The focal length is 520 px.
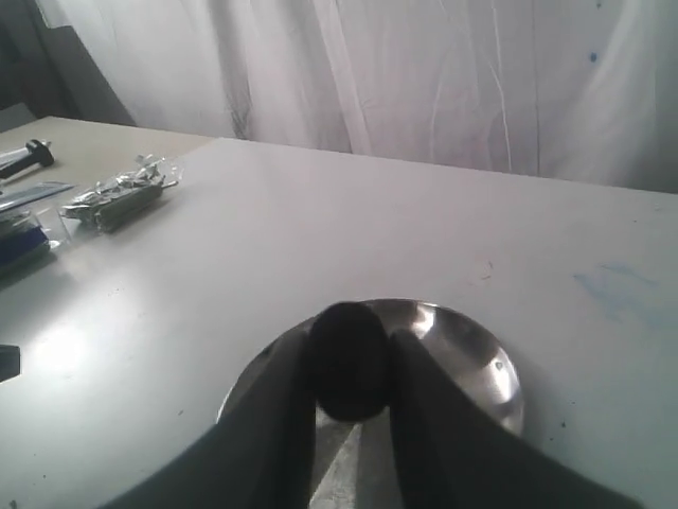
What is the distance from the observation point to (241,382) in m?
0.514

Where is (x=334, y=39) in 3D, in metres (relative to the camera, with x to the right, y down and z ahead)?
(-0.008, -0.391, 1.064)

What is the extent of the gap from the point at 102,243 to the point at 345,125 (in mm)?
563

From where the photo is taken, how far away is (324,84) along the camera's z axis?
1.153 meters

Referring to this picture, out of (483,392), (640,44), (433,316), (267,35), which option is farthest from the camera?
(267,35)

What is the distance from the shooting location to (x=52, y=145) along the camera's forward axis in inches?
73.82

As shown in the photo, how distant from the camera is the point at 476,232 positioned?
26.62 inches

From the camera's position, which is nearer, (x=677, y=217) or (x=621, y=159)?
(x=677, y=217)

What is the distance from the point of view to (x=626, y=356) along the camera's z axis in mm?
456

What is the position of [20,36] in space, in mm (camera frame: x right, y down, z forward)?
(-1488, -918, 2470)

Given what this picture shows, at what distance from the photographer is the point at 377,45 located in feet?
3.231

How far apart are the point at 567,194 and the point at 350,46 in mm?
537

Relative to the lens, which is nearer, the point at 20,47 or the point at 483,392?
the point at 483,392

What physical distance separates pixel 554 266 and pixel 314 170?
0.532 metres

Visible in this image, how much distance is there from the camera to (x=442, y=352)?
0.494m

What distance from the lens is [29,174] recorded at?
1566 mm

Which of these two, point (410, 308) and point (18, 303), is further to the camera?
point (18, 303)

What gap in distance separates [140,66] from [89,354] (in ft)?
4.687

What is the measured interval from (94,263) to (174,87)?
1.008 metres

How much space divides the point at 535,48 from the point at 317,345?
0.779 metres

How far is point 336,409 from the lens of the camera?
0.337ft

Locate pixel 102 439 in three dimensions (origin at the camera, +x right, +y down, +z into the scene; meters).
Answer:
(-0.225, 0.198, 0.504)

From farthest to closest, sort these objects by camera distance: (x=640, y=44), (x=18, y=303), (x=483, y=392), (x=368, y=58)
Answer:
(x=368, y=58) > (x=18, y=303) > (x=640, y=44) > (x=483, y=392)
